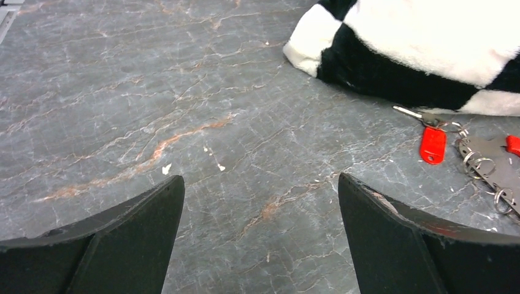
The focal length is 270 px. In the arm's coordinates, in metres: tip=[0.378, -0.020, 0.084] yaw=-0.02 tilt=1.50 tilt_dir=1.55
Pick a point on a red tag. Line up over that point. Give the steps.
Red tag: pixel (432, 150)
Spot straight below the gripper: (256, 225)
Gap right in the picture ≈ 0.174 m
Gap up in the picture ≈ 0.078 m
Picture right, in the arm's axes = (cos(yaw), sin(yaw)) = (cos(-0.02), sin(-0.02)) = (1.000, -0.020)
Picture up, in the arm's axes = (-sin(yaw), cos(yaw)) = (0.020, 1.000)
Move = gap right × picture right + gap up × picture up = 0.174 × (1.000, -0.020) + 0.078 × (0.020, 1.000) = (0.176, 0.075) m
New position = tip + move = (0.378, -0.020) + (0.176, 0.075) = (0.554, 0.055) m
Length of the move = √(0.176² + 0.075²) = 0.191 m
Lined up before the move (within 0.02 m)? 0.191 ≥ 0.02, so no
